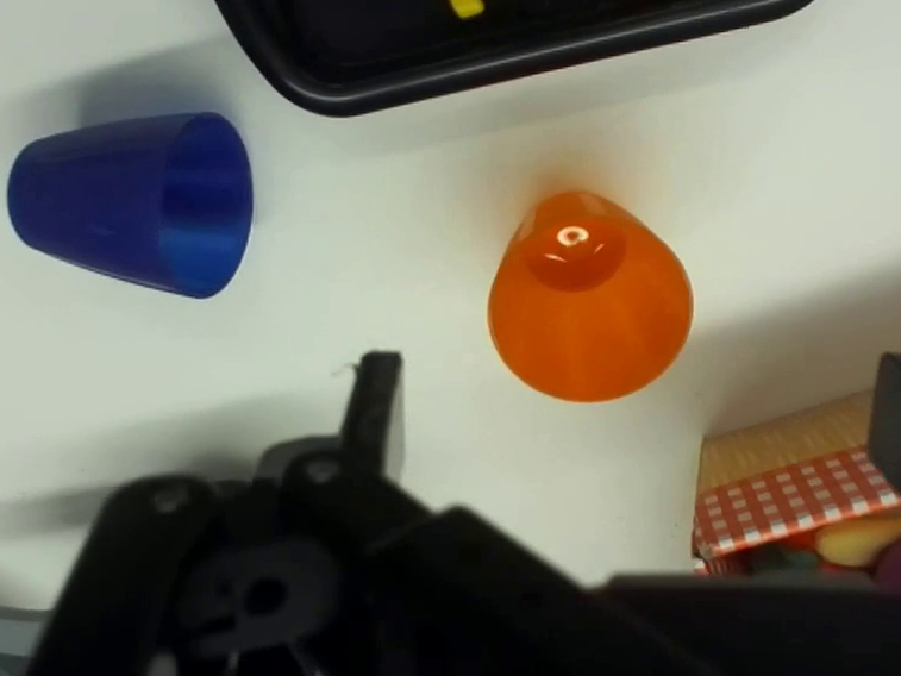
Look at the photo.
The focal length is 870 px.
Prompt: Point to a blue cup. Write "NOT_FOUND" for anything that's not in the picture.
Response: (99, 201)

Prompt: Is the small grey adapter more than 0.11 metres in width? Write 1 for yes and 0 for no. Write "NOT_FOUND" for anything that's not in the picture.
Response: NOT_FOUND

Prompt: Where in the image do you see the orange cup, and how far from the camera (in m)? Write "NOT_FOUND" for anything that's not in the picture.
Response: (587, 327), 0.353 metres

